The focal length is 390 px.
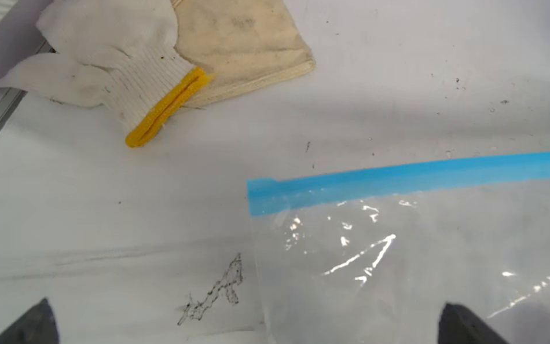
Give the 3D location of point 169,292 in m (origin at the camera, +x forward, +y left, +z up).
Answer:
(0.232, 0.061, -0.063)

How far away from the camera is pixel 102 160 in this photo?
0.840 feet

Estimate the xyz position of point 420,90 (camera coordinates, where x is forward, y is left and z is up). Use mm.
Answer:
(295, -108, 59)

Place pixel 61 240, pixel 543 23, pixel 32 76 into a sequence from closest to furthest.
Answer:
pixel 61 240
pixel 32 76
pixel 543 23

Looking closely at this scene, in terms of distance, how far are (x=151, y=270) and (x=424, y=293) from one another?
15.9 centimetres

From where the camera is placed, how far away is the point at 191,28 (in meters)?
0.294

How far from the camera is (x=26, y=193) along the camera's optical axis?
0.244 meters

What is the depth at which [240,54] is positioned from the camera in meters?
0.289

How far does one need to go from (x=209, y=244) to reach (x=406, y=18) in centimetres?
23.3

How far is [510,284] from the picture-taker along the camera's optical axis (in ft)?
0.823

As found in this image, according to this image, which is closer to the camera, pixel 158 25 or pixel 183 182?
pixel 183 182

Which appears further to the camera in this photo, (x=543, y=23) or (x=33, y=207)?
(x=543, y=23)

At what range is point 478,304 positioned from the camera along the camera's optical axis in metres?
0.246

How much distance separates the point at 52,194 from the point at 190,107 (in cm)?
10.2

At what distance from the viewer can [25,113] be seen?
10.34 inches

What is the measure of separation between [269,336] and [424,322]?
0.088m

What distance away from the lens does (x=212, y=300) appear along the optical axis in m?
0.233

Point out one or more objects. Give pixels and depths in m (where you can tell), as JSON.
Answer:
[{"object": "table", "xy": [428, 37], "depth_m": 0.314}, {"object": "zip-top bag", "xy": [518, 278], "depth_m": 0.252}, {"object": "zipper", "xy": [489, 165]}]
